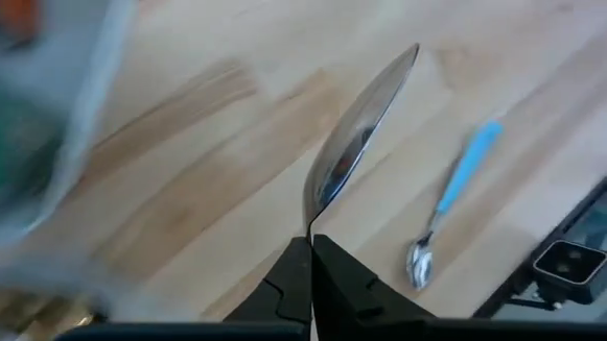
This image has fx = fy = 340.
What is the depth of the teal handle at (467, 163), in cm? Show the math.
Real size ~ 9.3 cm
Edge pixels: (436, 212), (495, 122)
Apparent size = sqrt((495 - 436)**2 + (212 - 122)**2) = 108 px
Distance from the camera = focal length * real size / apparent size = 340 * 9.3 / 108 = 29.3 cm
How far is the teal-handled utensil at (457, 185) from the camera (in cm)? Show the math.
Real size ~ 15.2 cm
Edge pixels: (411, 281), (488, 122)
Apparent size = sqrt((488 - 411)**2 + (281 - 122)**2) = 177 px
Distance from the camera = focal length * real size / apparent size = 340 * 15.2 / 177 = 29.2 cm
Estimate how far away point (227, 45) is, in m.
0.223
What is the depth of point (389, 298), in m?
0.066
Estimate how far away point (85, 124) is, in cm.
20.1
